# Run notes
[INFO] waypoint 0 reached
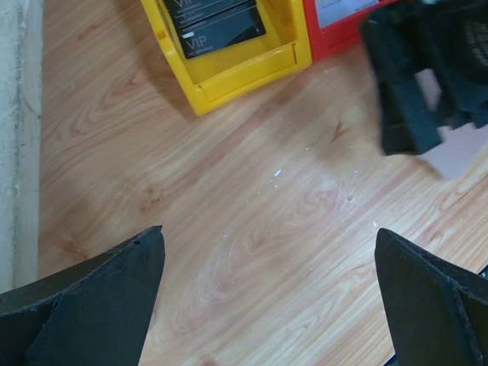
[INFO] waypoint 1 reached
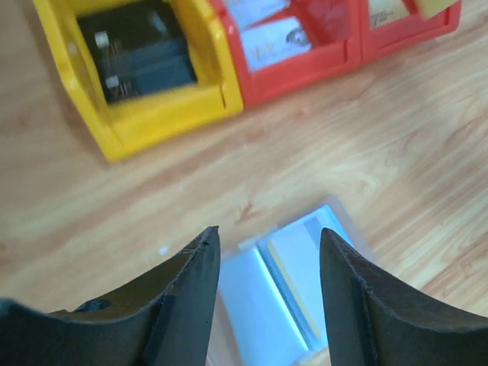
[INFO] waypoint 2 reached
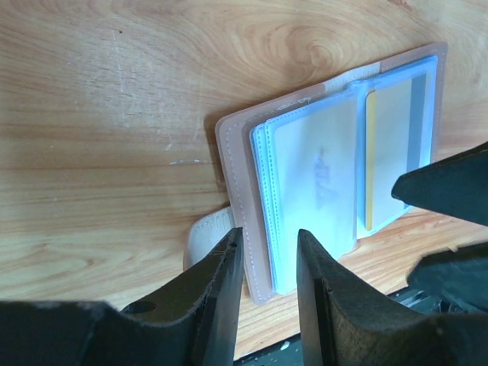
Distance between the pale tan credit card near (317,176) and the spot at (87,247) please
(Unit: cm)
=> Approximately 10.9 cm.
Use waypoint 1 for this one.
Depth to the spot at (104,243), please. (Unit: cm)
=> Approximately 30.5 cm.
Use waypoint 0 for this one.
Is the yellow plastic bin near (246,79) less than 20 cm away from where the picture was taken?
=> No.
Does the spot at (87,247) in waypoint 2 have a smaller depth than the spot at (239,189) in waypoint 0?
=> Yes.
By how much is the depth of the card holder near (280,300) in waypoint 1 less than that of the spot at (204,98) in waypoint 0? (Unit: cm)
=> 5.0 cm.
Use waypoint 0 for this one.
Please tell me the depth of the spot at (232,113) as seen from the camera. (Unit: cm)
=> Approximately 37.1 cm.
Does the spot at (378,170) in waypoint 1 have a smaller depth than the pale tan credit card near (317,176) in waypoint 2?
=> No.
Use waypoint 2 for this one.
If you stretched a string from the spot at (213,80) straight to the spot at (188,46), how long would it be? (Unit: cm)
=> Approximately 1.6 cm.
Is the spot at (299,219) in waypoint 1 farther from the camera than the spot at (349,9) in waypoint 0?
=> No.
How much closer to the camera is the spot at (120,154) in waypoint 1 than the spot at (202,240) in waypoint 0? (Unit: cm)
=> 5.9 cm.
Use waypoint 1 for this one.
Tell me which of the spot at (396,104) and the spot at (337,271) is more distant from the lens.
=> The spot at (396,104).
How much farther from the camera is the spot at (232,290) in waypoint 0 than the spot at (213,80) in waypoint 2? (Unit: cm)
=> 20.8 cm.
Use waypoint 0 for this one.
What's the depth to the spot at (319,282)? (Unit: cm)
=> Approximately 35.4 cm.
